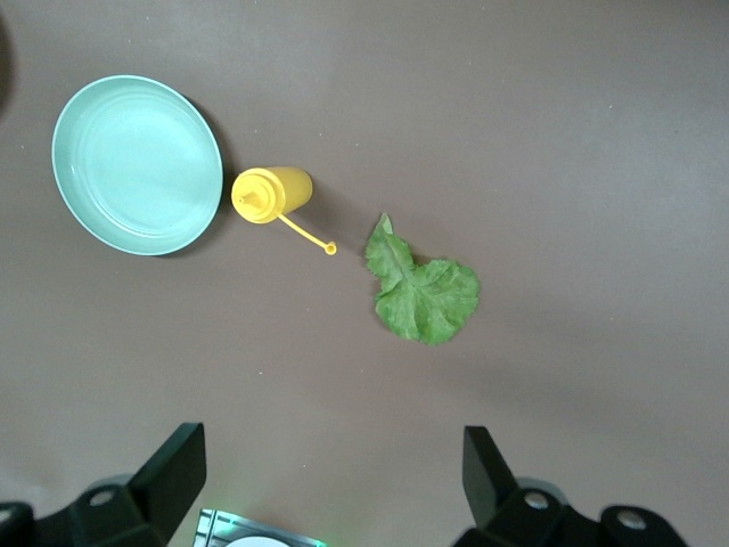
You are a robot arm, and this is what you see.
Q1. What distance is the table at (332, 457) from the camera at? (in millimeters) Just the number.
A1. 610

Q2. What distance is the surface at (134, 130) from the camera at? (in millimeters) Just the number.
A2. 504

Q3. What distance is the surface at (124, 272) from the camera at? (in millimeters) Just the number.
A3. 558

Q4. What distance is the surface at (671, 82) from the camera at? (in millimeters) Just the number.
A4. 463

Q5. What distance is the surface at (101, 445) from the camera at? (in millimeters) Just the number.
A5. 629

